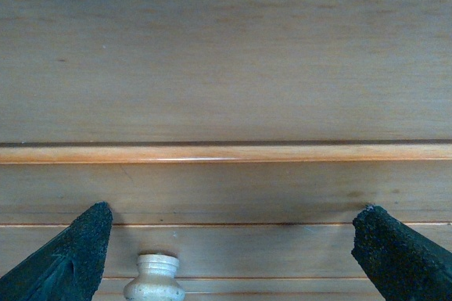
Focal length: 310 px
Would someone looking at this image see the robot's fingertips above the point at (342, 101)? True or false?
False.
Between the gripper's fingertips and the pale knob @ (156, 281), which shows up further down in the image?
The pale knob @ (156, 281).
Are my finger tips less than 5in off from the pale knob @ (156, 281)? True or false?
True.
